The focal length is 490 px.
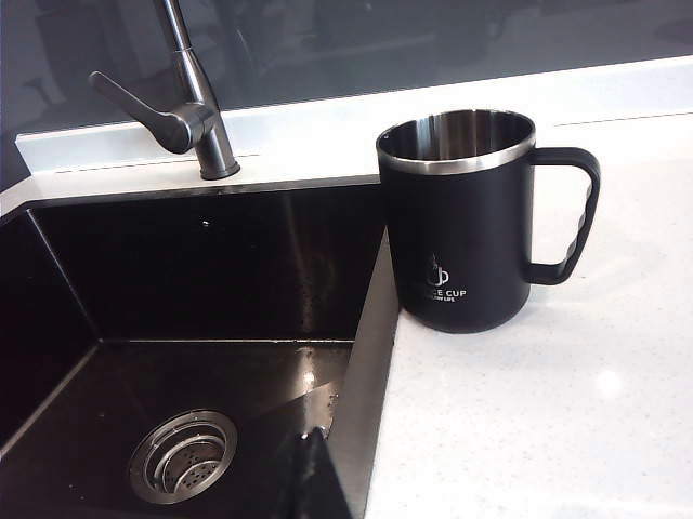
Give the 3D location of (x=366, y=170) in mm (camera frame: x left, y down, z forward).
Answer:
(-15, -95, 534)

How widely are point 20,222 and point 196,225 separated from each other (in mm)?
194

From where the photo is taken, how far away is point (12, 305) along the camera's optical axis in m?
0.52

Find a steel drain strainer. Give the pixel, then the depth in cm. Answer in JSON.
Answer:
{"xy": [182, 454], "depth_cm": 45.2}

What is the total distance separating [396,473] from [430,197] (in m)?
0.13

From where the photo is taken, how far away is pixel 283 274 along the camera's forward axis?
53.6 cm

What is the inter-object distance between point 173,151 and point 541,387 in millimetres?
432

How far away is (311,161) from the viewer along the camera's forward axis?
1.910 ft

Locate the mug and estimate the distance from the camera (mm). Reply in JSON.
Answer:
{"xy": [459, 227], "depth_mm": 255}

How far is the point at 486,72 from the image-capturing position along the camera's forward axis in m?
0.56

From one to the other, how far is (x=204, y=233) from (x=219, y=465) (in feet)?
0.77

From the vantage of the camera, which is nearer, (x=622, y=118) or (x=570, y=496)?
(x=570, y=496)

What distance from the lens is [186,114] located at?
20.76 inches

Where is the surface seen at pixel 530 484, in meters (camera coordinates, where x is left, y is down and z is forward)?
(-0.075, 0.096, 0.208)

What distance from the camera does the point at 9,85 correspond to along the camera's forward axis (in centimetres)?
65.0

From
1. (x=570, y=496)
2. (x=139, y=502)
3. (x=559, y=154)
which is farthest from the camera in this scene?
(x=139, y=502)

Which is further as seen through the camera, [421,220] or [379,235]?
[379,235]

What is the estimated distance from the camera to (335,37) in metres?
0.57

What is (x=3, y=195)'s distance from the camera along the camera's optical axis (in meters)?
0.66
